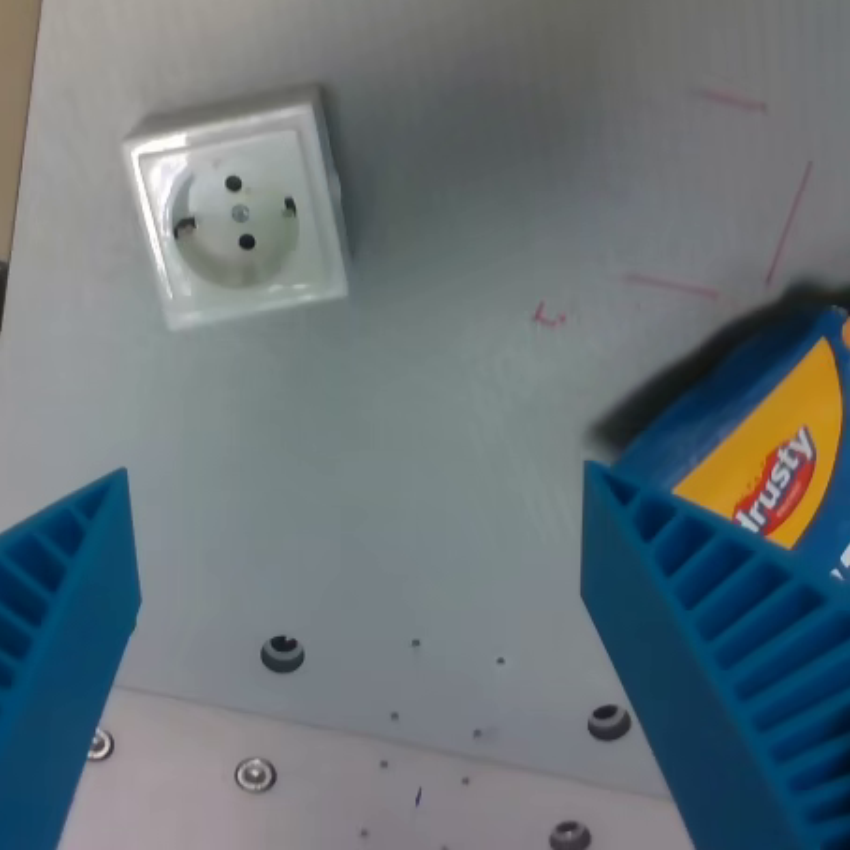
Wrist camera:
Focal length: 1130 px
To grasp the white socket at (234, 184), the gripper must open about 2.4 in.
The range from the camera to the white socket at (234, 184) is 14.5 in.
